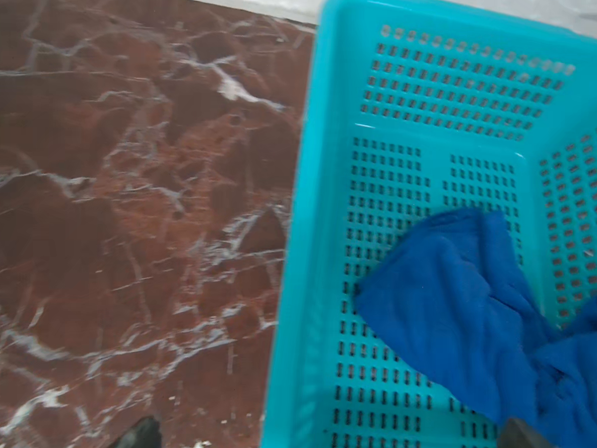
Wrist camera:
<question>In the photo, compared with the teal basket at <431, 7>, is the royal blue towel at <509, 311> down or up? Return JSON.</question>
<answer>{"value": "down"}</answer>
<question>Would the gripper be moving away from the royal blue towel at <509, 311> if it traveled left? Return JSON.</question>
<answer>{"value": true}</answer>
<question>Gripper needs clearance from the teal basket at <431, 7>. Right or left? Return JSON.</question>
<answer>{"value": "left"}</answer>
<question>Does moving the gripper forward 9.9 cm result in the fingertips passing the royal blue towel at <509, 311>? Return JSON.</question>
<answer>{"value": false}</answer>
